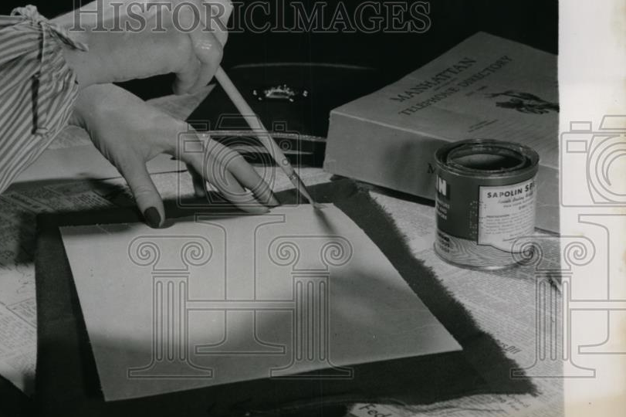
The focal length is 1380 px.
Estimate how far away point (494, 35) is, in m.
1.262
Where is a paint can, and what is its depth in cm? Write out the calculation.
Location: (485, 201)
Endpoints: (477, 268), (491, 140)
Size in the image = √((491 - 477)² + (268 - 140)²) = 129 px
Physical size ≈ 10.3 cm
Distance from the camera = focal length · physical size / size in the image = 1380 · 10.3 / 129 = 110.2 cm
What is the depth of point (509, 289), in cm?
110.0
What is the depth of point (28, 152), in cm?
117.2
